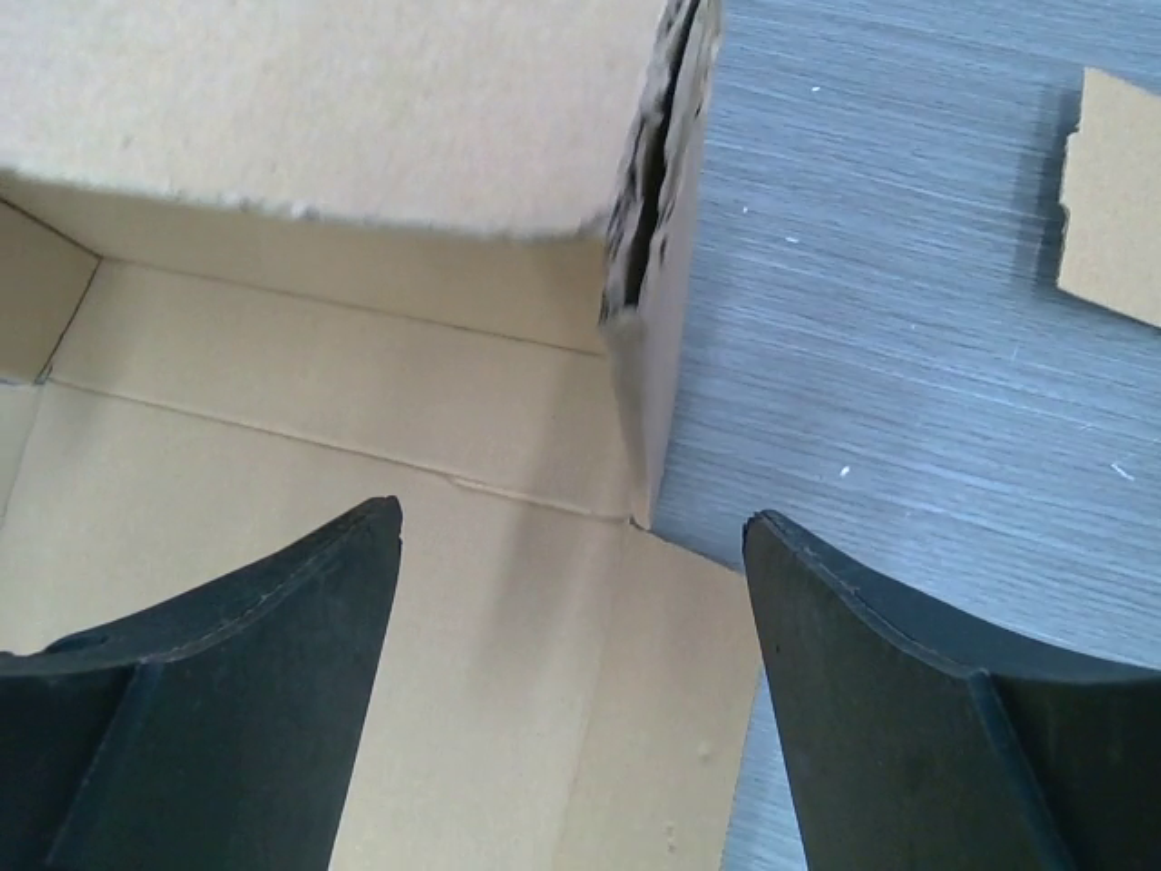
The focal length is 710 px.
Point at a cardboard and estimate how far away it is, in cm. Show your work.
Pixel: (1111, 191)
Edges: (1110, 77), (1110, 309)
Apparent span = 309 - 77 = 232 px
Real span ~ 8.5 cm
Distance = focal length * real span / apparent span = 710 * 8.5 / 232 = 26.0 cm
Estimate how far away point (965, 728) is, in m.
0.065
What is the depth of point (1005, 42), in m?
0.274
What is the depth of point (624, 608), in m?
0.260
